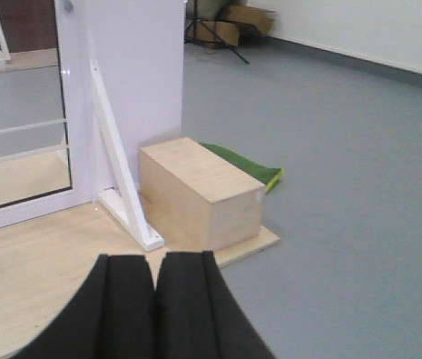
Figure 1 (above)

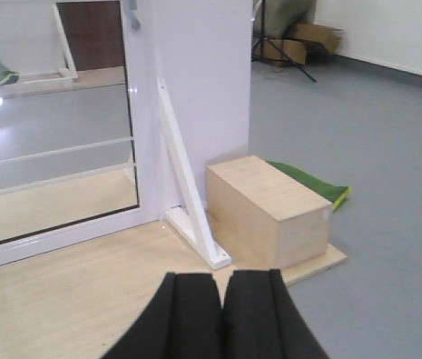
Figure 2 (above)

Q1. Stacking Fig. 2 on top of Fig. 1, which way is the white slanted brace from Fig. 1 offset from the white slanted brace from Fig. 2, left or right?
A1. Left

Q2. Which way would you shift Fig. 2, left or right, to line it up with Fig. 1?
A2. Left

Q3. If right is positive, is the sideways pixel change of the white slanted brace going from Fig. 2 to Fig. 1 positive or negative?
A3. Negative

